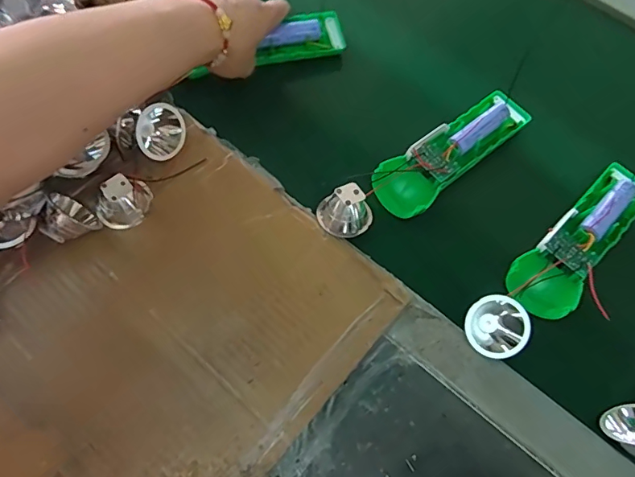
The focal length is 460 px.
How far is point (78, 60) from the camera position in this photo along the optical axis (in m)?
0.239

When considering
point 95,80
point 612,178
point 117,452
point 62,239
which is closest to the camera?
point 95,80

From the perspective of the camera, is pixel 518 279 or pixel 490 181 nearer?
pixel 518 279

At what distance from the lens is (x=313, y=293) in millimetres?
349

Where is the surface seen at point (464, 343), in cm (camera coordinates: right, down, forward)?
(10.7, 7.7, 33.6)

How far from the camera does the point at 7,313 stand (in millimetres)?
321

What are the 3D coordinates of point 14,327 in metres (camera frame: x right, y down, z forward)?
(-0.212, 0.063, 0.319)

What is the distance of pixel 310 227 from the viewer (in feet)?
1.194

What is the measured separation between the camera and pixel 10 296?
0.326 meters

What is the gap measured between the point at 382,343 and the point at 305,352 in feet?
0.186

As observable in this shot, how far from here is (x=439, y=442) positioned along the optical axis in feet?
1.018

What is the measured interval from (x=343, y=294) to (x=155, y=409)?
0.154 metres

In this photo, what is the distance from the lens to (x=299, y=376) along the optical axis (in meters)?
0.320

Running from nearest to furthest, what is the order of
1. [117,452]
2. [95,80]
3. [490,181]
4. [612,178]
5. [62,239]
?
[95,80] → [117,452] → [62,239] → [612,178] → [490,181]

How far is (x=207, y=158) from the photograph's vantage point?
382 millimetres

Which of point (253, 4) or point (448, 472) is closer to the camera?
point (448, 472)

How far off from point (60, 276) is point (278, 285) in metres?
0.159

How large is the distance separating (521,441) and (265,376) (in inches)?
7.12

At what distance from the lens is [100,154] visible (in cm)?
33.6

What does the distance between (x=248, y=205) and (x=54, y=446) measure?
0.211 metres

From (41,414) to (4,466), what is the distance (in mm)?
34

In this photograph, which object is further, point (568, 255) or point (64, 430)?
point (568, 255)

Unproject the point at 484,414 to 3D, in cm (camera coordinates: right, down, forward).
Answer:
(11.6, 12.3, 31.9)
